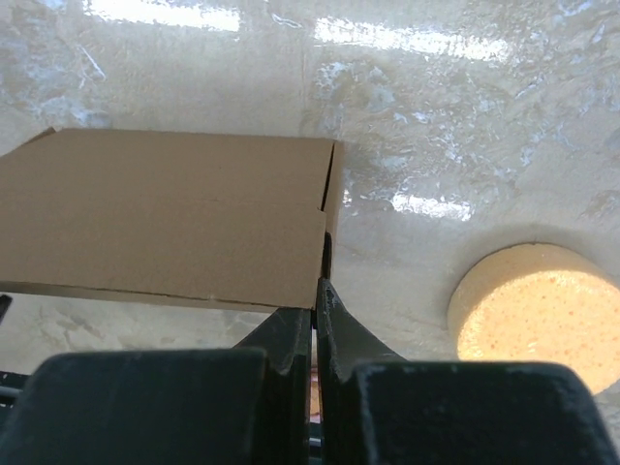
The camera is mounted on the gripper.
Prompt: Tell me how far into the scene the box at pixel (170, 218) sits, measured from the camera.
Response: ~160 mm.

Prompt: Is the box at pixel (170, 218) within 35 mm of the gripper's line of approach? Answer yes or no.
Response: No.

